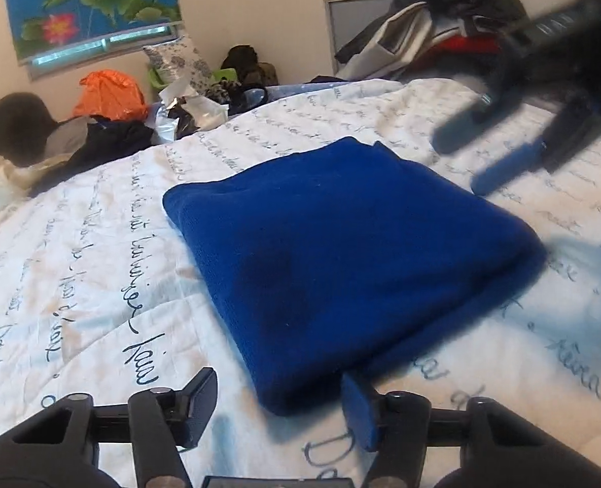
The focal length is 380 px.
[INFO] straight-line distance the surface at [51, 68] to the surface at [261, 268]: 2.447 m
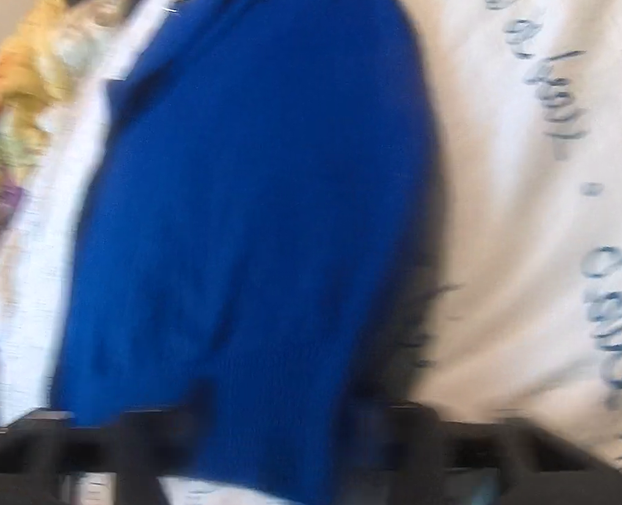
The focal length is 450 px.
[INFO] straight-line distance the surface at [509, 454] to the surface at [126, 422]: 0.077 m
